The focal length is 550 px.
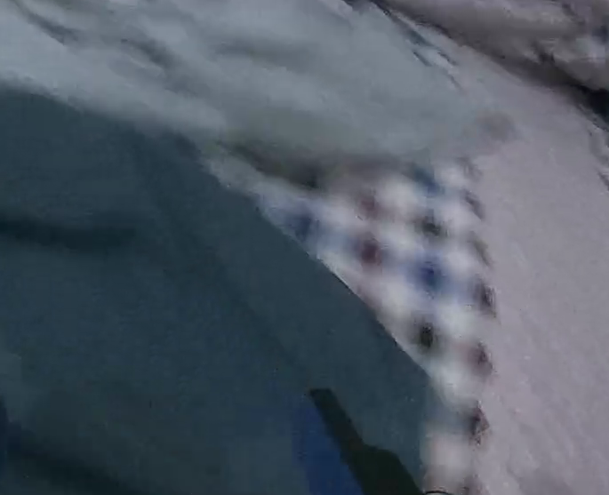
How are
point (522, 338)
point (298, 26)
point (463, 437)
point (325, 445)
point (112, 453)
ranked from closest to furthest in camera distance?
point (325, 445) < point (112, 453) < point (463, 437) < point (522, 338) < point (298, 26)

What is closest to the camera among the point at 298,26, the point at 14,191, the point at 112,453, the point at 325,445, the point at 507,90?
the point at 325,445

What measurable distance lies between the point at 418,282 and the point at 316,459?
29.4 cm

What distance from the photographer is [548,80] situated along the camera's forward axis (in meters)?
0.731

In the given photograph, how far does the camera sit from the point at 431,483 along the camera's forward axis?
304 mm

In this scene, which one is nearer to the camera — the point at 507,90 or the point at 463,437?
the point at 463,437

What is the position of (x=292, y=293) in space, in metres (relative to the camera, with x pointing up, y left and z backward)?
(-0.025, 0.006, -0.299)

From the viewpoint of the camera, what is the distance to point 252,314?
0.943 feet

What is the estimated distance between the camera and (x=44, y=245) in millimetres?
281

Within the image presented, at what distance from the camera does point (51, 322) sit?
0.853ft

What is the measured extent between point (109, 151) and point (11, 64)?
0.123m

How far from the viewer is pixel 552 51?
2.170 feet

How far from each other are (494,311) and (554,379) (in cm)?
7.5

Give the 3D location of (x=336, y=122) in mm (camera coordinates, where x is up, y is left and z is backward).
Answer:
(92, -26, -403)

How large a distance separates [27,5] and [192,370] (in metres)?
0.321

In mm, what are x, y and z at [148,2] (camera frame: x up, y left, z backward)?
(214, 124, -427)

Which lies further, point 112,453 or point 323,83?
point 323,83

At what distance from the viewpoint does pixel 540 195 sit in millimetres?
529

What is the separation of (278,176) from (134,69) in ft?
0.406

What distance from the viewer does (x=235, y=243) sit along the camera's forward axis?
294 millimetres

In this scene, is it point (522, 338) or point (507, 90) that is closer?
point (522, 338)

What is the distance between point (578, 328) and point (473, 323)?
5.14 inches

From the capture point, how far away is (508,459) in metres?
0.332
